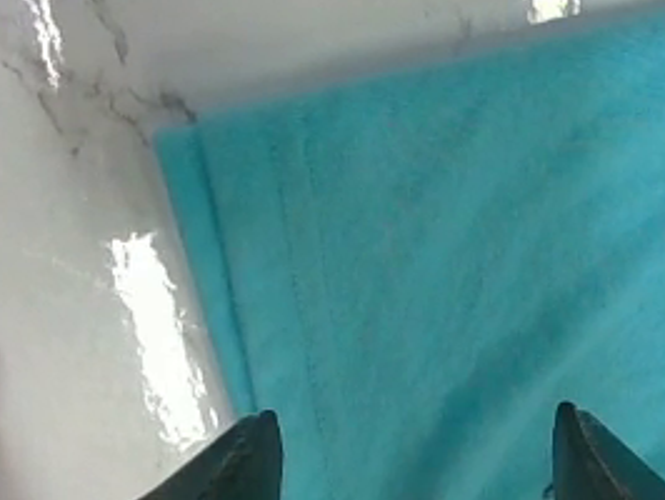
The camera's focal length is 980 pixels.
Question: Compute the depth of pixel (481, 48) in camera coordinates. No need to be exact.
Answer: 19 cm

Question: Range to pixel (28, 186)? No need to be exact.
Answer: 19 cm

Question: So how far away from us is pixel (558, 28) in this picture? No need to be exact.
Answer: 19 cm

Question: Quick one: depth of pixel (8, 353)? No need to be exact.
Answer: 20 cm

